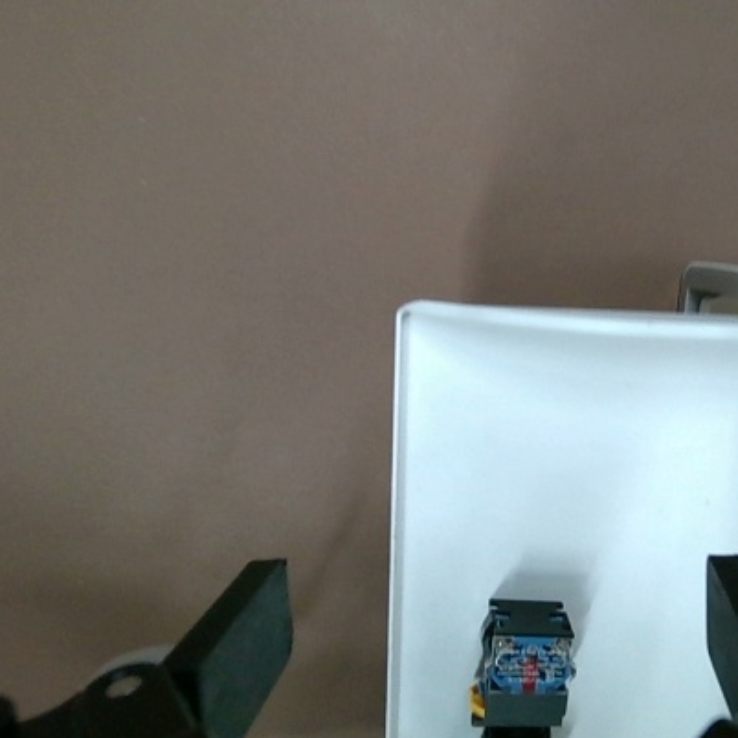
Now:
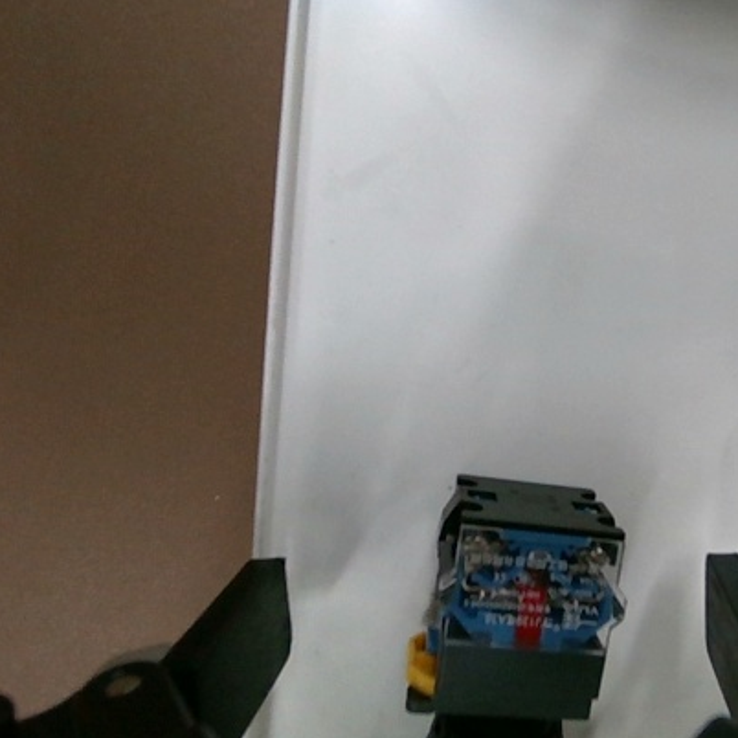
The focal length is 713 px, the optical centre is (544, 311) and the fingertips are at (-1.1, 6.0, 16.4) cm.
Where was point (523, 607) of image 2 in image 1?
[525, 673]
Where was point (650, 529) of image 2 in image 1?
[591, 628]
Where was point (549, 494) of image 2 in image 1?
[538, 610]
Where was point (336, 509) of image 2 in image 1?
[428, 623]
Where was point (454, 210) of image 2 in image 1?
[484, 468]
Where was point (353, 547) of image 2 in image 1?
[438, 644]
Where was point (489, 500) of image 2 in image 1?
[507, 617]
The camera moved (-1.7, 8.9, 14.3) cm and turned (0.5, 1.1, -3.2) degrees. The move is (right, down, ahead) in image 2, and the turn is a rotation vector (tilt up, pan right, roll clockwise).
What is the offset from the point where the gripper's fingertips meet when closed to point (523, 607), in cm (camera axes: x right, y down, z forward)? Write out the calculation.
In image 1: (525, 673)
Lens distortion: too large to triangulate
Depth by eye ~ 13.8 cm
Right of the camera = (x - centre x) * depth / focal length = (523 - 544) * 13.8 / 713 = -0.4 cm
Down from the camera = (y - centre y) * depth / focal length = (607 - 311) * 13.8 / 713 = 5.7 cm
From the fingertips = (right, down, depth) - fingertips = (-0.4, 5.7, 13.8) - (-1.1, 6.0, 16.4) = (0.7, -0.3, -2.6) cm
Between the fingers? maybe
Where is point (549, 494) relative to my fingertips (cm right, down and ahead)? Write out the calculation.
In image 1: (538, 610)
Lens distortion: small
Corrected for the turn = (538, 610) rotated by (-0.5, -1.1, 3.2) degrees = (507, 616)
Shift in y = 616 - 494 = 122 px
Pixels from centre = 616 - 311 = 305 px
Depth = (focal length * move down - pixels from centre * move ahead) / shift = (713 * 8.9 - 305 * 14.3) / 122 = (6345.7 - 4361.5) / 122 = 1984.2 / 122 = 16.3 cm
Right of the camera = (x - centre x) * depth / focal length = (549 - 544) * 16.3 / 713 = 0.1 cm
Down from the camera = (y - centre y) * depth / focal length = (494 - 311) * 16.3 / 713 = 4.2 cm
From the fingertips = (right, down, depth) - fingertips = (0.1, 4.2, 16.3) - (-1.1, 6.0, 16.4) = (1.2, -1.8, -0.1) cm
Between the fingers? maybe
